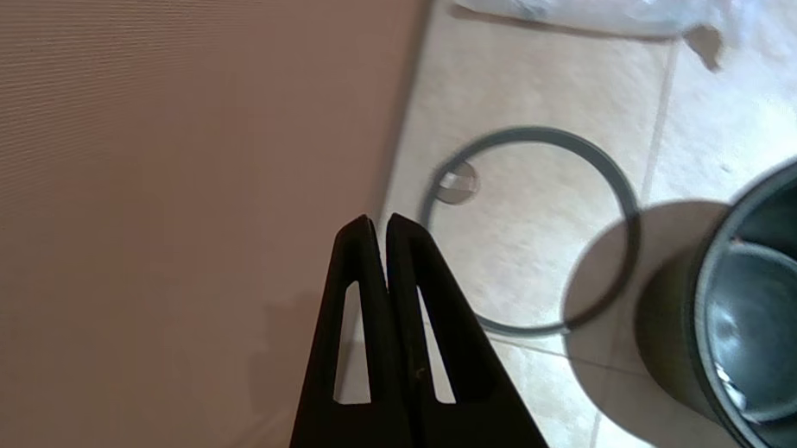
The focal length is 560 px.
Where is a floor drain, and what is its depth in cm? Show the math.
Pixel: (458, 184)
Edges: (442, 201), (474, 170)
Apparent size = sqrt((474 - 442)^2 + (201 - 170)^2) = 45 px
True size: about 5.9 cm
Distance from the camera = focal length * true size / apparent size = 560 * 5.9 / 45 = 73.4 cm
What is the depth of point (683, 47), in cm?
69.5
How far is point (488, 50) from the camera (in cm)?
75.8
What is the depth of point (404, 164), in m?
0.75
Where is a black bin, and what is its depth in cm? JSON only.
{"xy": [758, 326], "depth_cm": 61.8}
